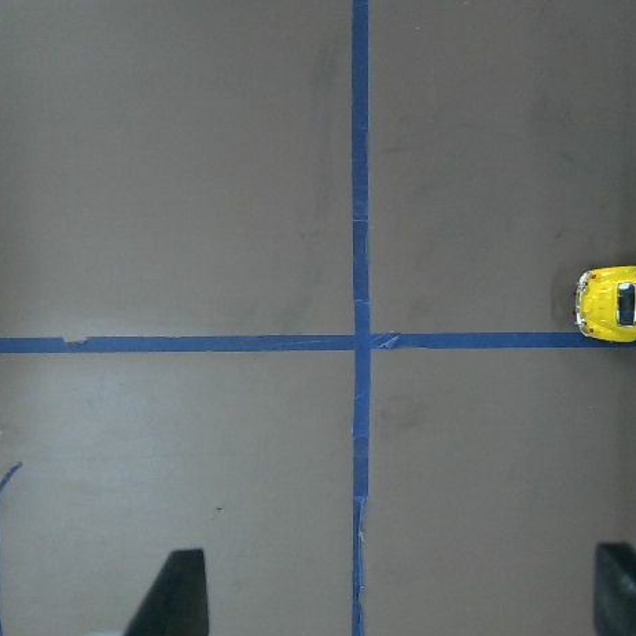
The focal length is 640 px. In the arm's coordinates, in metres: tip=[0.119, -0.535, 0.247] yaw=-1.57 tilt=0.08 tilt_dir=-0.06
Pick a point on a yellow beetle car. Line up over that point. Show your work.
Yellow beetle car: at (625, 302)
Spot straight below the gripper: (367, 405)
Offset right in the picture ≈ 0.152 m
Offset up in the picture ≈ 0.062 m
Picture right, in the arm's axes = (cos(yaw), sin(yaw)) = (cos(-1.57), sin(-1.57)) = (0.001, -1.000)
Picture up, in the arm's axes = (-sin(yaw), cos(yaw)) = (1.000, 0.001)
Move = offset right · picture right + offset up · picture up = 0.152 · (0.001, -1.000) + 0.062 · (1.000, 0.001) = (0.062, -0.152) m
Goal = tip + move = (0.119, -0.535) + (0.062, -0.152) = (0.181, -0.687) m
Distance to move = √(0.062² + (-0.152)²) = 0.164 m
Lined up before the move (within 0.02 m)? 0.164 ≥ 0.02, so no
